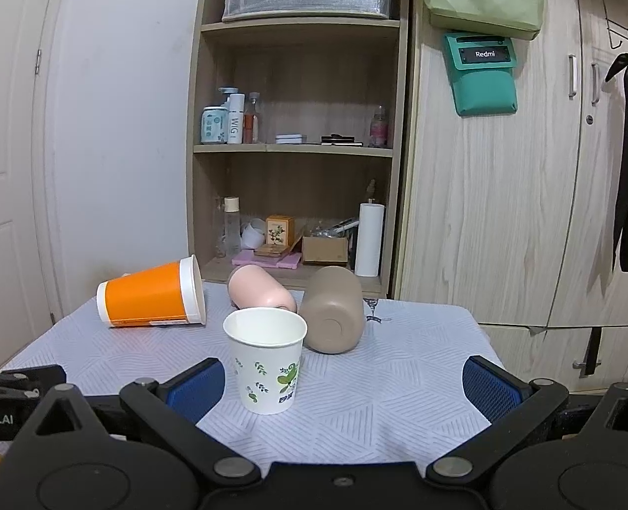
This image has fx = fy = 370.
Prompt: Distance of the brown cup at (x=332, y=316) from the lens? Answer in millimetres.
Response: 397 millimetres.

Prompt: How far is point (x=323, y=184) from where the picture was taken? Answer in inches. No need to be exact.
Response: 43 inches.

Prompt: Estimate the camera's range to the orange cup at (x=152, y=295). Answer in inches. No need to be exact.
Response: 17 inches.

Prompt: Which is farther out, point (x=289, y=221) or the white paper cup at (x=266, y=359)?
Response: Point (x=289, y=221).

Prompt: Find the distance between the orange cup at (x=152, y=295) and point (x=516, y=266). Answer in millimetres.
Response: 723 millimetres.

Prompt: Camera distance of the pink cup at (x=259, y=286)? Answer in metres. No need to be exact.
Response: 0.46 metres.

